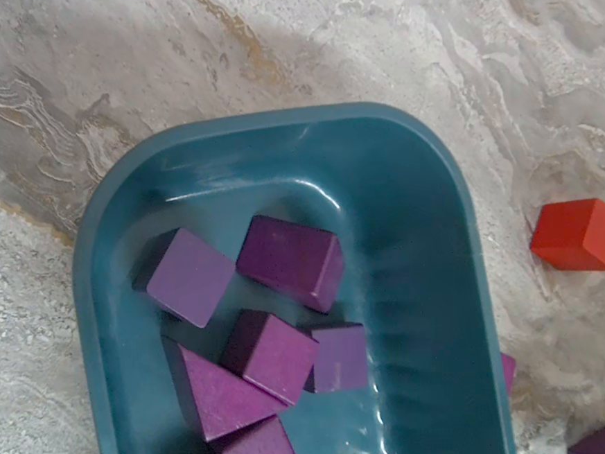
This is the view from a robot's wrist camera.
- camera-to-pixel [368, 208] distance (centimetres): 25.5
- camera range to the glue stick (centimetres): Not in view.
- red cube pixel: [578, 233]
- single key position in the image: Not in the image.
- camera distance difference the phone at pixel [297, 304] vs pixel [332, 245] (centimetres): Not found.
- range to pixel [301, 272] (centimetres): 22.6
